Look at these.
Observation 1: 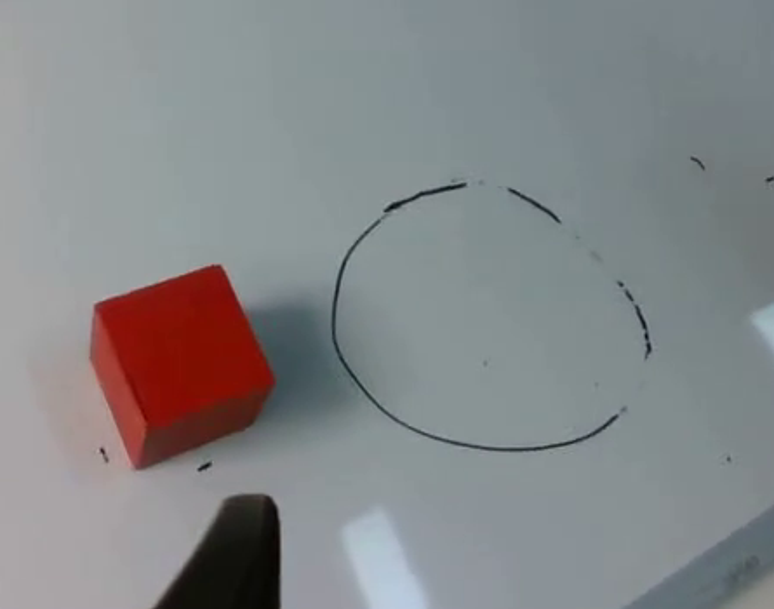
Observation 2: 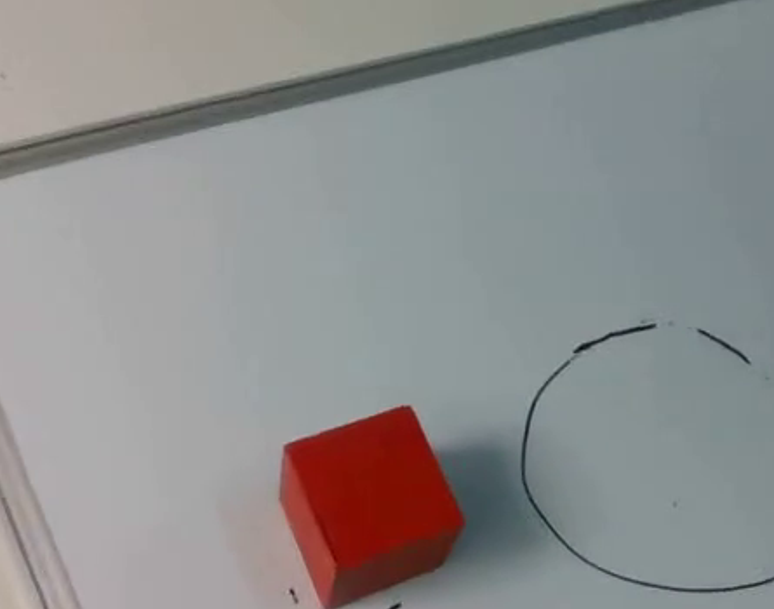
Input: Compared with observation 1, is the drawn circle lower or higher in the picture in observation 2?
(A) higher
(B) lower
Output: (B)
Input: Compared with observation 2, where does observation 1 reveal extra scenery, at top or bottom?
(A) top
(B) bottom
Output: (B)
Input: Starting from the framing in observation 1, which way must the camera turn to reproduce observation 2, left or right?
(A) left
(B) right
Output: (A)
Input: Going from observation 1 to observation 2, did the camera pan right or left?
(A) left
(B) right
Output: (A)
